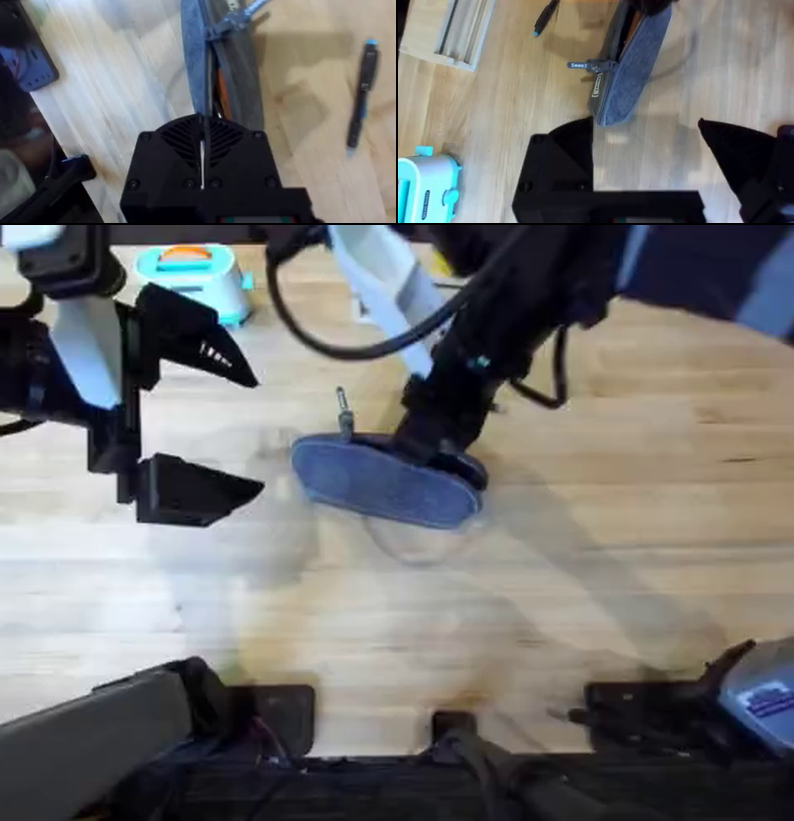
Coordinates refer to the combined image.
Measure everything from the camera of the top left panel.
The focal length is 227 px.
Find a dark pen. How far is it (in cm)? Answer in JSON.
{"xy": [362, 93], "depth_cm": 27.8}
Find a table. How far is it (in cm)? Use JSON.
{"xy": [124, 93], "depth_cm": 34.0}
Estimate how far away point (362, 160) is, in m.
0.301
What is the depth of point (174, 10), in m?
0.299
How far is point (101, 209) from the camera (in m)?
0.408
